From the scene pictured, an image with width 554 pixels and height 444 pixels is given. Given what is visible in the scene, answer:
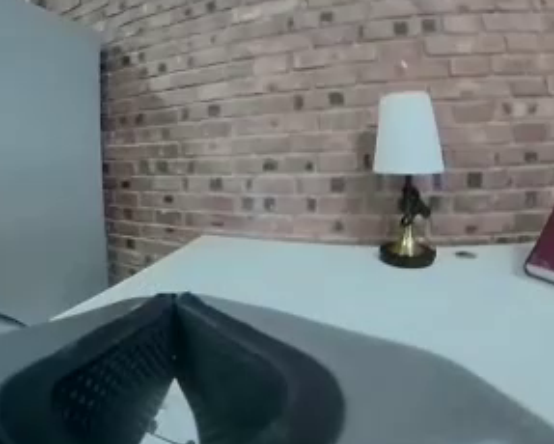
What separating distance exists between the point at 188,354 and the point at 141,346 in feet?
0.075

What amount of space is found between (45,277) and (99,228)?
27.5cm

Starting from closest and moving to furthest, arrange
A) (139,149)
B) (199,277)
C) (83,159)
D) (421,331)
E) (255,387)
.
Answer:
(255,387)
(421,331)
(199,277)
(83,159)
(139,149)

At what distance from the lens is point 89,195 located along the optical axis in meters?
0.847

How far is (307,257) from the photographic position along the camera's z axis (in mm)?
776

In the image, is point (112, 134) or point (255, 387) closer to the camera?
point (255, 387)

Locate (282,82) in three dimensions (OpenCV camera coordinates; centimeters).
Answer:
(3.4, -39.1, 78.5)

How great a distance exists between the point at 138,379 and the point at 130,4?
3.921 feet

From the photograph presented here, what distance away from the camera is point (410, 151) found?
623 millimetres

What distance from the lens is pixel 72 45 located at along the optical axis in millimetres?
650

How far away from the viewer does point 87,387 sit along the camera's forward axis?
6.2cm

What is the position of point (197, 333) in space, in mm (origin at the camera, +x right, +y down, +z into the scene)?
(-25, 38, 97)

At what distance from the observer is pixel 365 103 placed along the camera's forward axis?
30.17 inches

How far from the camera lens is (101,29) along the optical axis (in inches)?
32.53

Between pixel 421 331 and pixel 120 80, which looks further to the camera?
pixel 120 80

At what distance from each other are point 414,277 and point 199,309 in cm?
63.9

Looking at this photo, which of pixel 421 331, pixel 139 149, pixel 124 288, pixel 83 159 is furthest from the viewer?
pixel 139 149

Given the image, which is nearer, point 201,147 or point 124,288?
point 124,288

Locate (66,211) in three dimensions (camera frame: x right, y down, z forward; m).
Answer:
(-0.643, -0.006, 0.753)

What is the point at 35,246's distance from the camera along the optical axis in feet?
2.123

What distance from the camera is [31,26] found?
1.593ft

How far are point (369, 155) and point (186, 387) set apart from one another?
2.569ft

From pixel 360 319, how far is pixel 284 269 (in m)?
0.241
